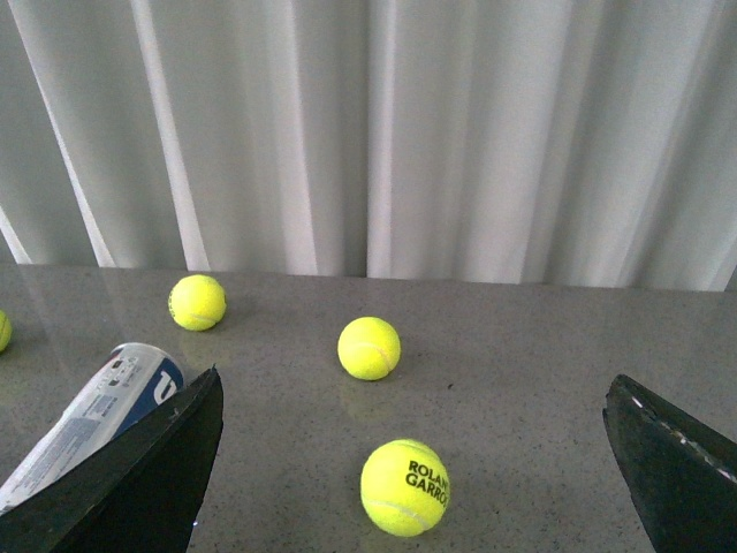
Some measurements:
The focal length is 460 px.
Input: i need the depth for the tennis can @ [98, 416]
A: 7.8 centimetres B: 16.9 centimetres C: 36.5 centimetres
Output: C
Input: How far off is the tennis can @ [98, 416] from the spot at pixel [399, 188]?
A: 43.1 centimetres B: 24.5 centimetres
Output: A
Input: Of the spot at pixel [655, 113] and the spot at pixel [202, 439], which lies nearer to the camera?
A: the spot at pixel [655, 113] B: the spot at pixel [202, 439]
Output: B
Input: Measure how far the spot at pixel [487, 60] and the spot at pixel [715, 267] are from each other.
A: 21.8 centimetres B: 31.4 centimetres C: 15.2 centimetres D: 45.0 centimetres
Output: D
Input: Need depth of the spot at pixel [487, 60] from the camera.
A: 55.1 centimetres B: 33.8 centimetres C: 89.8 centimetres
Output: A
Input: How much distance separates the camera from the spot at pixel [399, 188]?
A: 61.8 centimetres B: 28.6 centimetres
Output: A
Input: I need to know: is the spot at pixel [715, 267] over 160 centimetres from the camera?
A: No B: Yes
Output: A
